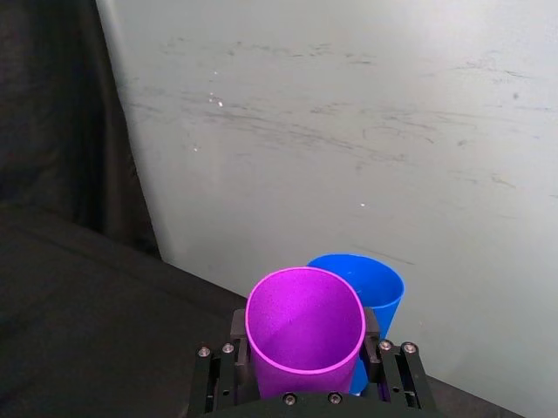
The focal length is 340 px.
the point at 315,12 camera depth = 52.3 cm
distance from camera to the point at 247,184 = 74.2 cm
can see the purple cup = Yes
